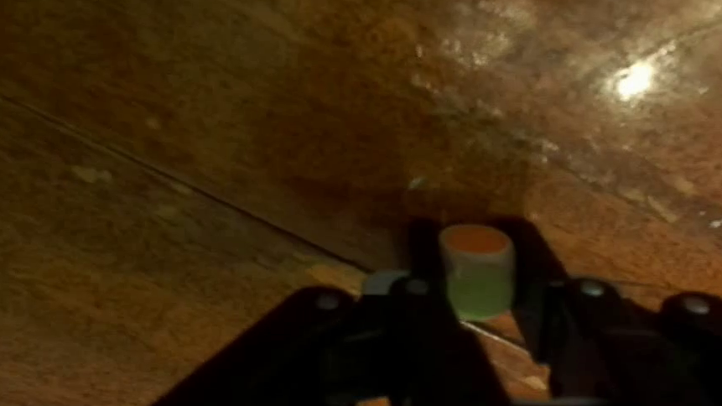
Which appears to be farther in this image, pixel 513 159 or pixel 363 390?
pixel 513 159

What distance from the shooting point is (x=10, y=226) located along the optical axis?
0.162m

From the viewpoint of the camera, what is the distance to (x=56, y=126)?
15.1cm

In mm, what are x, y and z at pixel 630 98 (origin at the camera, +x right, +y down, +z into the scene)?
(68, -27, 156)

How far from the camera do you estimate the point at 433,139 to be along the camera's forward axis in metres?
0.158

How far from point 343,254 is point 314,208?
0.016 m

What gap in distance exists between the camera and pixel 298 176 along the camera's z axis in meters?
0.160

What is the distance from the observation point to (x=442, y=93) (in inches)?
6.02

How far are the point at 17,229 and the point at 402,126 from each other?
0.344 feet

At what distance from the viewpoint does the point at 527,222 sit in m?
0.162

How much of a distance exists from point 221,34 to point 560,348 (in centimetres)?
10.3

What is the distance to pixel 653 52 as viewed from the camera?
0.498ft

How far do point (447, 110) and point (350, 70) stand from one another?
0.026 m

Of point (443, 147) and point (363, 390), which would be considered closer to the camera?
point (363, 390)

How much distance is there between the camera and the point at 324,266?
17.1 centimetres

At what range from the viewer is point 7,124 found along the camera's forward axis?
150 mm

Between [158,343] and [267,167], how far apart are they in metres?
0.064

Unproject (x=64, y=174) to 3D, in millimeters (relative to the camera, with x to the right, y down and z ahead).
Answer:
(-75, -7, 156)

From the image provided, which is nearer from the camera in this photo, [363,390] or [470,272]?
[363,390]

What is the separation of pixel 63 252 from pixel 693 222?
0.567 ft

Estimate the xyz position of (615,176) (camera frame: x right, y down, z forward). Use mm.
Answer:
(68, -7, 165)
